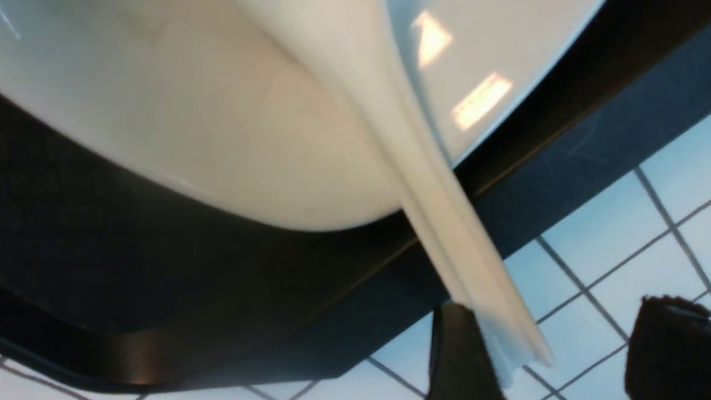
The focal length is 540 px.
The spot at (165, 152) lies at roughly 13.3 cm from the camera.
The distance from the spot at (271, 139) to the spot at (455, 197) is 4.9 cm.
Measured in 3D, the distance from the spot at (693, 381) to the spot at (170, 329) is 15.1 cm.
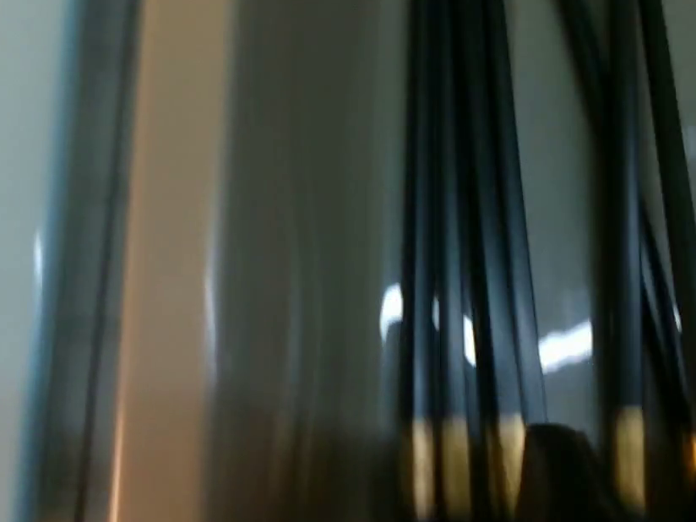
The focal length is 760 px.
The spot at (476, 69) lies at roughly 16.5 cm from the camera.
The distance from the spot at (604, 127) to the spot at (618, 4) is 2.9 cm.
Measured in 3D, the distance from the spot at (569, 352) to the spot at (537, 329) is 0.8 cm.
